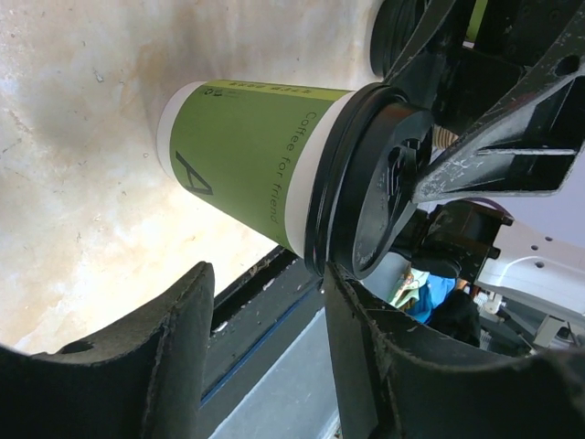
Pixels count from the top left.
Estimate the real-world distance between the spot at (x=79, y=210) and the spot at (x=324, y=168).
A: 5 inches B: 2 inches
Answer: A
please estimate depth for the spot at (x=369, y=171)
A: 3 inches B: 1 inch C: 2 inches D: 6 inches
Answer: D
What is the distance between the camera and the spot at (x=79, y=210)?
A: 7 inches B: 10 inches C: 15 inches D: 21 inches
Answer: A
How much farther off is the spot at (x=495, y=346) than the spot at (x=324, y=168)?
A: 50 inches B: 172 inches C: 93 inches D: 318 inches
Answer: A
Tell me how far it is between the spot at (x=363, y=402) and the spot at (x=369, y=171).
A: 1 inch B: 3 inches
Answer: B
